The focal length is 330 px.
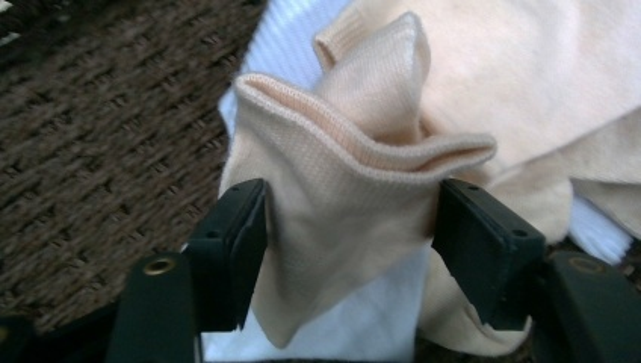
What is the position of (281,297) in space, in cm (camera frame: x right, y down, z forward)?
(-1.1, 3.2, 9.2)

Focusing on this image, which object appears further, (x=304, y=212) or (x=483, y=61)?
(x=483, y=61)

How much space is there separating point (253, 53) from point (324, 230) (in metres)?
0.074

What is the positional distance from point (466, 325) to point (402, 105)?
110 mm

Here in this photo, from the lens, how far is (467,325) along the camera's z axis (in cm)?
13.7

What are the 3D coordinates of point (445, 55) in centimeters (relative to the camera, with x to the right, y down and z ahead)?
(4.2, -4.3, 11.1)

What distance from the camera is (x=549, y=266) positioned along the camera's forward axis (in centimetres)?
6.4

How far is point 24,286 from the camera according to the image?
0.440 feet

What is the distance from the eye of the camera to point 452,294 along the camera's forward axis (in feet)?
0.444

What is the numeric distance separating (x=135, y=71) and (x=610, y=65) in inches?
7.10

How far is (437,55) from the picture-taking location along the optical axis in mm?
111

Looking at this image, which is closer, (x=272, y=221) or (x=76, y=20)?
(x=272, y=221)

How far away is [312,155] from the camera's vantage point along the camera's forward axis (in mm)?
70

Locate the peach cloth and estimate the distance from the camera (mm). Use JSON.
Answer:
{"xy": [340, 204], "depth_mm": 74}

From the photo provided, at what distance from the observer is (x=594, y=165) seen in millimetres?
124

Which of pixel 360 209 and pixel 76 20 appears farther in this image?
pixel 76 20

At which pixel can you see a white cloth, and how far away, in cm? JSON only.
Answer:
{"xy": [356, 318], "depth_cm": 12.6}

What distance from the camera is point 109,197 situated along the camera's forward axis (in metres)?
0.137

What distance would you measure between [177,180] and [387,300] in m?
0.099
